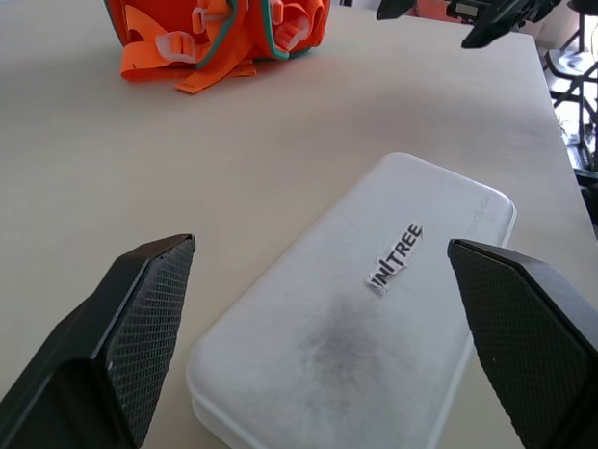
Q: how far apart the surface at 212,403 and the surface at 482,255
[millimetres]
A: 88 millimetres.
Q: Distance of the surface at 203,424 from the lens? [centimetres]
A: 12.4 centimetres.
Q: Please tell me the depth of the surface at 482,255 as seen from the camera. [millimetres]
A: 86 millimetres.
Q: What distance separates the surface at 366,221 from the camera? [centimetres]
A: 18.0 centimetres.
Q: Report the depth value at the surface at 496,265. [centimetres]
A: 8.0 centimetres.
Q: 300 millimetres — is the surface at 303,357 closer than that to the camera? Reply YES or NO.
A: YES.
